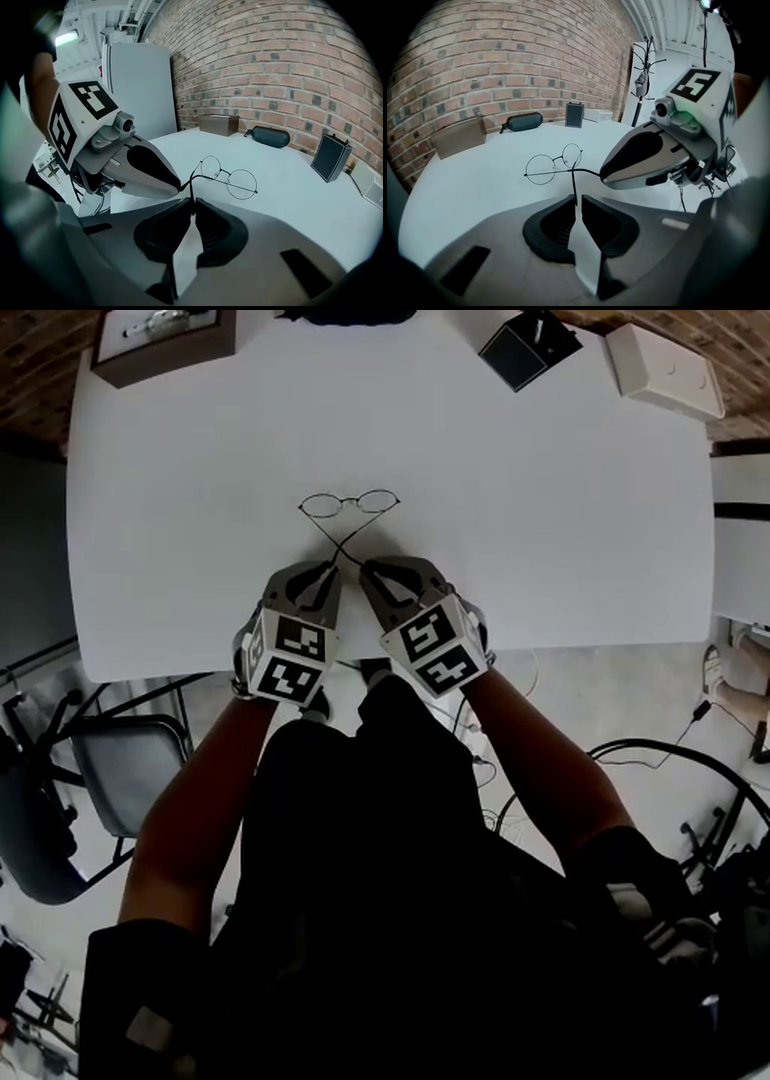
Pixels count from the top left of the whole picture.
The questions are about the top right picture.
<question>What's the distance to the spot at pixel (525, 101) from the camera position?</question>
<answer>15.0 inches</answer>
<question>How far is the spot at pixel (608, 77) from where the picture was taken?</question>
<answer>28.7 inches</answer>
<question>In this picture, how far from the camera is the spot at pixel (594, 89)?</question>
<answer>26.8 inches</answer>
